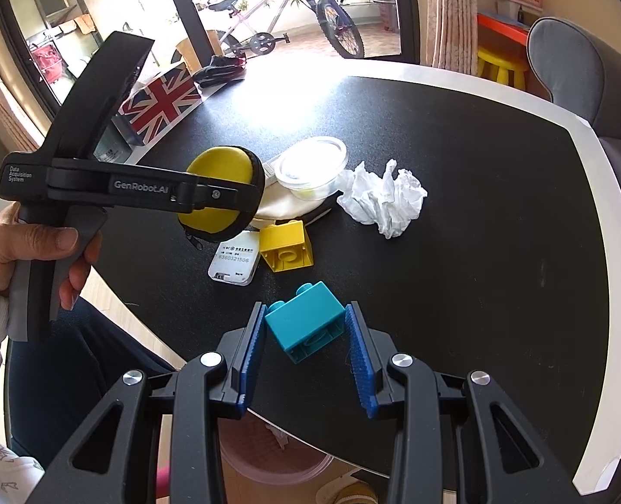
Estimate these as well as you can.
**Question:** Quick sanity check: the white card at (234,263) more than 10 centimeters out from the camera?
Options: No | Yes
**Answer:** Yes

**Question:** Verify: the yellow brick at (286,245) has smaller depth from the camera than the white bag at (280,206).
Options: No | Yes
**Answer:** Yes

**Question:** Roughly how far is the yellow brick at (286,245) from the Union Jack box at (161,102) in the actual scene?
Options: 81.9 centimeters | 43.3 centimeters
**Answer:** 43.3 centimeters

**Question:** Can you tell me whether the Union Jack box at (161,102) or the teal toy brick at (307,326) is closer to the camera?
Options: the teal toy brick | the Union Jack box
**Answer:** the teal toy brick

